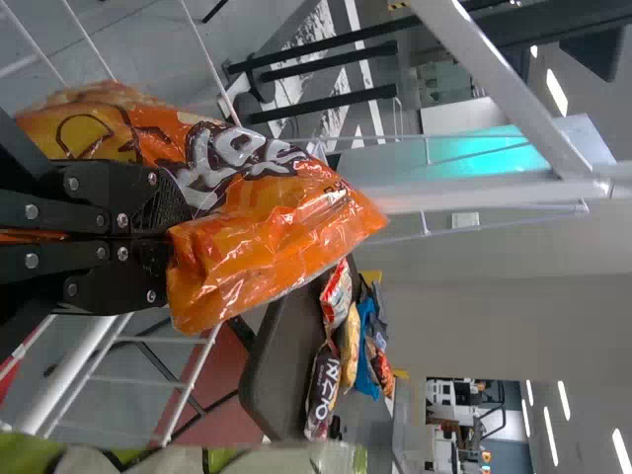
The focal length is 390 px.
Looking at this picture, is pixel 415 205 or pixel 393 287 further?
pixel 393 287

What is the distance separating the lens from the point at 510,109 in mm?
223

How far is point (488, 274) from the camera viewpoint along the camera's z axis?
4.982ft

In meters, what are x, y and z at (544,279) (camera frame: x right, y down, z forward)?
(0.843, 0.171, 1.453)

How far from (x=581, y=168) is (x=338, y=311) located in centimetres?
90.7

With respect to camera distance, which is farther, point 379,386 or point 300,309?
point 379,386

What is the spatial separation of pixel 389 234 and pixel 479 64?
1.408m

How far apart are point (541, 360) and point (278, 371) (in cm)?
135.6

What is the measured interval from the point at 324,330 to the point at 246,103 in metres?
1.590

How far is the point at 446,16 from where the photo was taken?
198mm

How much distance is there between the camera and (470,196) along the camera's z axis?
10.38 inches

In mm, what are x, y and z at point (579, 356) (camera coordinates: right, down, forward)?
(1084, 514, 1615)

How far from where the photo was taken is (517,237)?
1.515 m

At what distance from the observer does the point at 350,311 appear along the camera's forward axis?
3.841 feet

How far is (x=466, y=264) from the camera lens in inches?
61.09

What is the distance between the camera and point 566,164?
0.233 m

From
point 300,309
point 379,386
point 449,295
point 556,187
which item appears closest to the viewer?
point 556,187

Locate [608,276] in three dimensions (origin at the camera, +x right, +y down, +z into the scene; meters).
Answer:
(1.030, 0.148, 1.377)

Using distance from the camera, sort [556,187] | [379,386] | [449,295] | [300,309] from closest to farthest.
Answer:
[556,187] → [300,309] → [379,386] → [449,295]

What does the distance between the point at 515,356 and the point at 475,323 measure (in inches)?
10.55

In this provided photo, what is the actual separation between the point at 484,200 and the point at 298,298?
77.6 cm

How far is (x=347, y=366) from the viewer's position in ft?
3.581

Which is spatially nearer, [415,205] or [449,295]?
[415,205]
